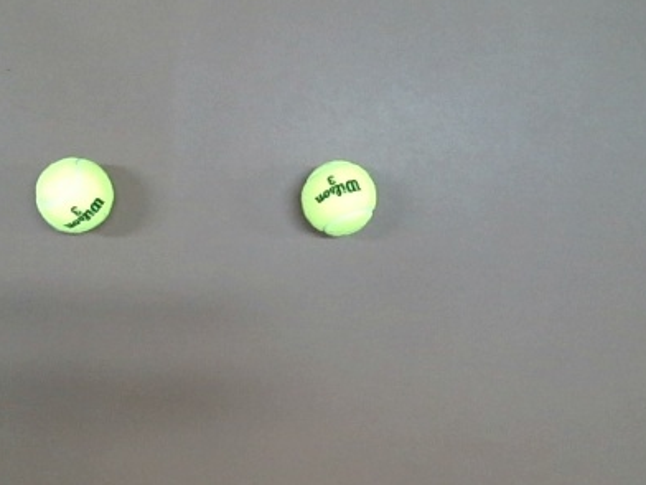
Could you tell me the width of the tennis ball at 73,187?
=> 2.5 inches wide.
